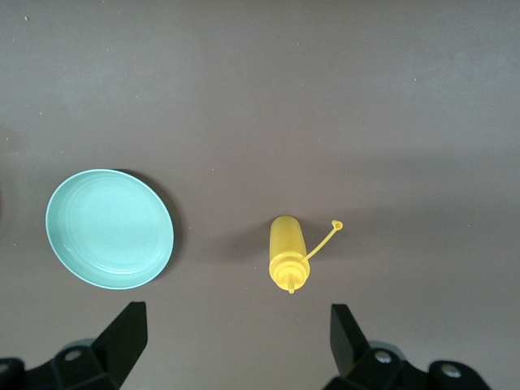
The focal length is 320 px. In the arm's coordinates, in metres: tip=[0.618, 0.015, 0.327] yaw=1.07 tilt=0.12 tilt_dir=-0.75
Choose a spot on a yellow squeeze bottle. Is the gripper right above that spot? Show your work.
Yellow squeeze bottle: at (289, 268)
Where the gripper would land: (258, 186)
Error right in the picture ≈ 0.038 m
Error up in the picture ≈ -0.066 m
Picture right, in the arm's axes = (cos(yaw), sin(yaw)) = (cos(1.07), sin(1.07)) = (0.480, 0.877)
Picture up, in the arm's axes = (-sin(yaw), cos(yaw)) = (-0.877, 0.480)
Move = error right × picture right + error up × picture up = 0.038 × (0.480, 0.877) + (-0.066) × (-0.877, 0.480) = (0.076, 0.002) m
Goal = tip + move = (0.618, 0.015) + (0.076, 0.002) = (0.694, 0.017) m
Distance to move = √(0.076² + 0.002²) = 0.076 m
Lined up (within 0.02 m)? 0.076 ≥ 0.02, so no
